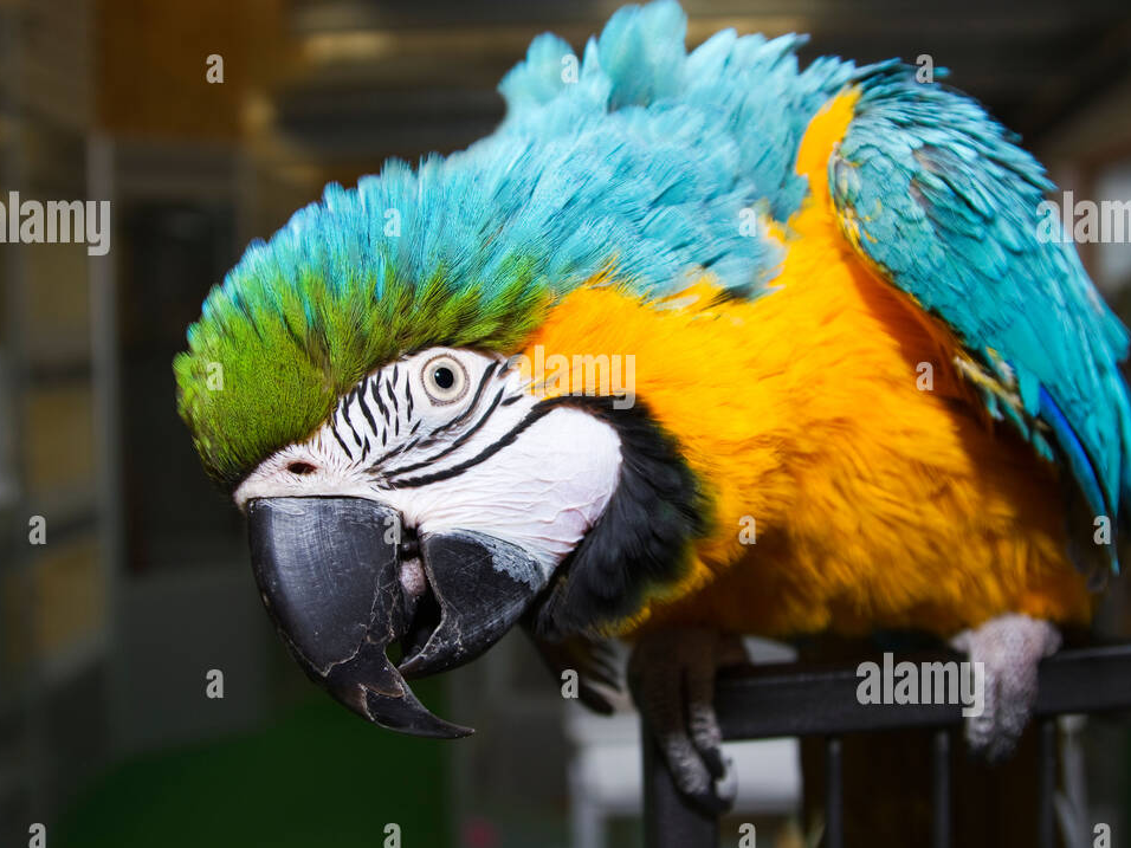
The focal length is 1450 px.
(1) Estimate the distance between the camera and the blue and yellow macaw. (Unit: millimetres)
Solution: 458
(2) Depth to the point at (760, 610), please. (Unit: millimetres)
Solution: 559
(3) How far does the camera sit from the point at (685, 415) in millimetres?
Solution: 459
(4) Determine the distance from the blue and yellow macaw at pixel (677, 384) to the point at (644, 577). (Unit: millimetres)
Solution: 64
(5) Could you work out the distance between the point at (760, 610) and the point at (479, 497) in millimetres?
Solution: 156
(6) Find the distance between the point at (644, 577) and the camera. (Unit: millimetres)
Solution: 470
